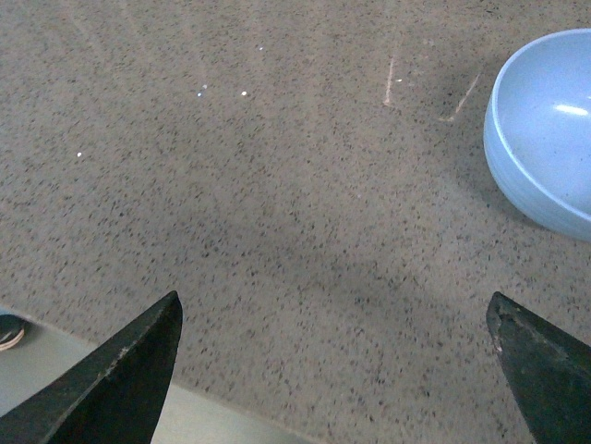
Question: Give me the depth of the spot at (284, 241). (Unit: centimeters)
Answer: 23.4

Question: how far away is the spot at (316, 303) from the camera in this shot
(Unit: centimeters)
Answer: 21.6

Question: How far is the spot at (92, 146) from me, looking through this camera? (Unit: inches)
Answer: 10.8

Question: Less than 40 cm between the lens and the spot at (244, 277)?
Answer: yes

